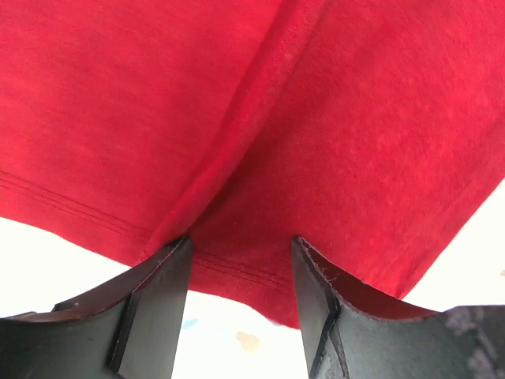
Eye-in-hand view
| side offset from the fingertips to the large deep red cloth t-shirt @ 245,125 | 0.3 centimeters right. |
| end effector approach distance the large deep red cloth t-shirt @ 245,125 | 2.4 centimeters. |
